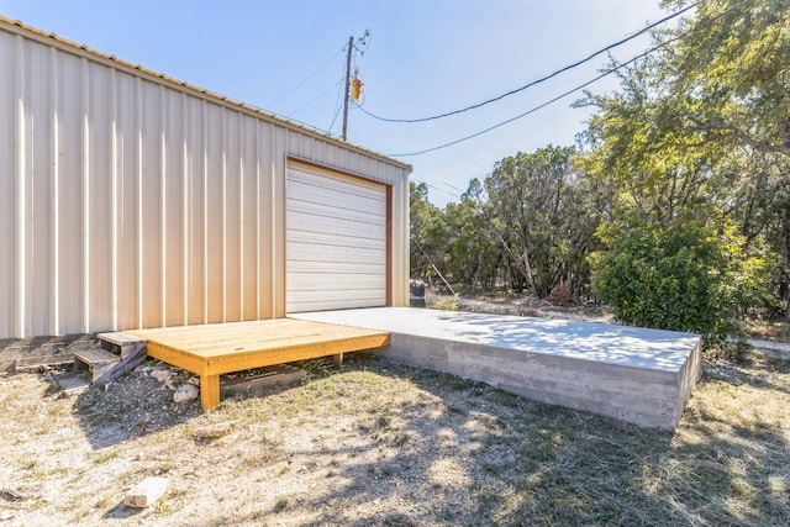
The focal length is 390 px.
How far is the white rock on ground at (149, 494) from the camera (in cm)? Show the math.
Opposite edges: (125, 505), (168, 478)
Actual size ≈ 23.1 cm
Apparent size = √((168 − 125)² + (505 − 478)²) = 51 px
Depth = focal length × actual size / apparent size = 390 × 23.1 / 51 = 176.6 cm
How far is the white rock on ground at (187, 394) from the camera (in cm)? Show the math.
Opposite edges: (173, 393), (198, 393)
Actual size ≈ 18.6 cm
Apparent size = 198 − 173 = 25 px
Depth = focal length × actual size / apparent size = 390 × 18.6 / 25 = 290.2 cm
